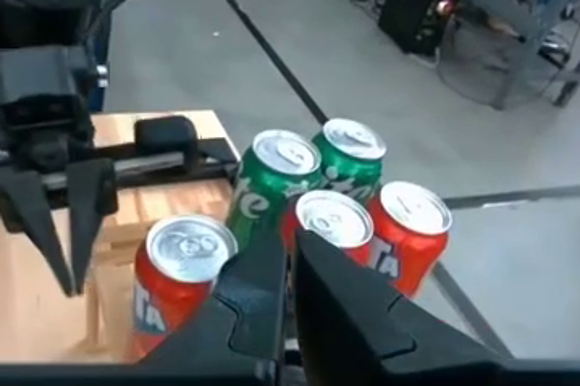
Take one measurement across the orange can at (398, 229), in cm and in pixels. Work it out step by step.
Actual size ≈ 6.0 cm
Opposite edges: (368, 208), (438, 257)
Apparent size = √((438 - 368)² + (257 - 208)²) = 85 px
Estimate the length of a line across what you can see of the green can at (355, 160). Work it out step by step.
Actual size ≈ 6.0 cm
Opposite edges: (313, 142), (381, 172)
Apparent size = √((381 - 313)² + (172 - 142)²) = 74 px
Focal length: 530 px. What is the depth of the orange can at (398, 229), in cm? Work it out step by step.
Distance from the camera = focal length × actual size / apparent size = 530 × 6.0 / 85 = 37.4 cm
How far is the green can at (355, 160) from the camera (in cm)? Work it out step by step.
Distance from the camera = focal length × actual size / apparent size = 530 × 6.0 / 74 = 43.0 cm
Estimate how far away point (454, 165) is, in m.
2.54
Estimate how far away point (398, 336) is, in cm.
6.3
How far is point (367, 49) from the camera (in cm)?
342.8
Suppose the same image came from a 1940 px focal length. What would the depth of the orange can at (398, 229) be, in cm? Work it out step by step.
Distance from the camera = focal length × actual size / apparent size = 1940 × 6.0 / 85 = 136.9 cm
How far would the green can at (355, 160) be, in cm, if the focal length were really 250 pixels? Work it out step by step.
Distance from the camera = focal length × actual size / apparent size = 250 × 6.0 / 74 = 20.3 cm
